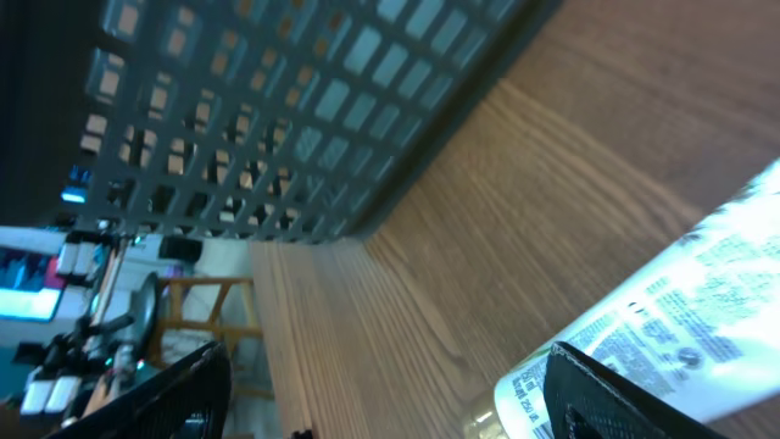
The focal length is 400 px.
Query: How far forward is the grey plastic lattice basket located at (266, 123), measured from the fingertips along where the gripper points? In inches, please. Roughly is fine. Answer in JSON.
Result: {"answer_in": 7}
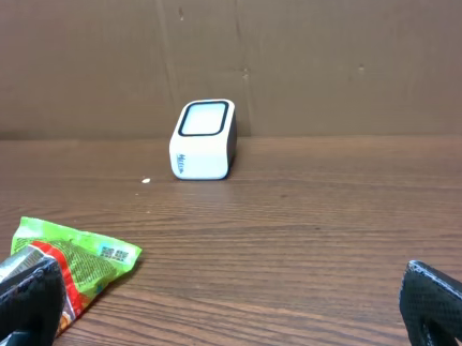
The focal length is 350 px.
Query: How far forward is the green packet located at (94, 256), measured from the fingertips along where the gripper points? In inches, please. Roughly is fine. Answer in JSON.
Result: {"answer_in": 8}
